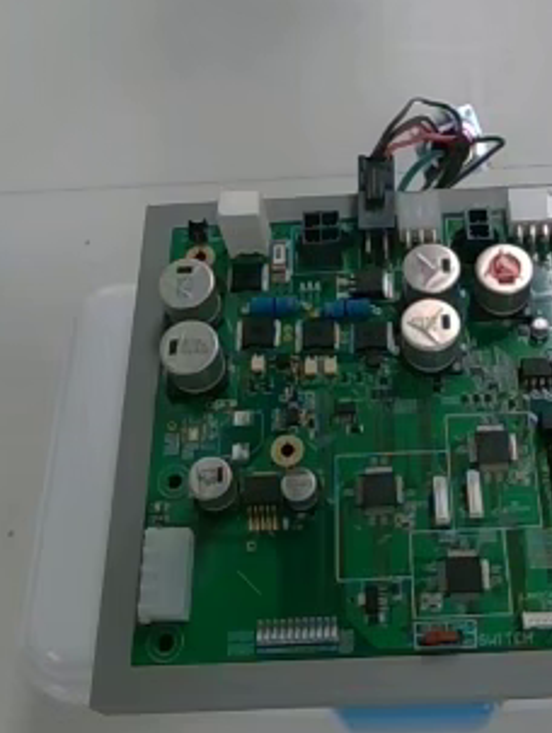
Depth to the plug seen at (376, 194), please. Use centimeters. 30.2
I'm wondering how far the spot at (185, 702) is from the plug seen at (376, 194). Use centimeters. 15.8
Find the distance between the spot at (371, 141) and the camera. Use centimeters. 51.5
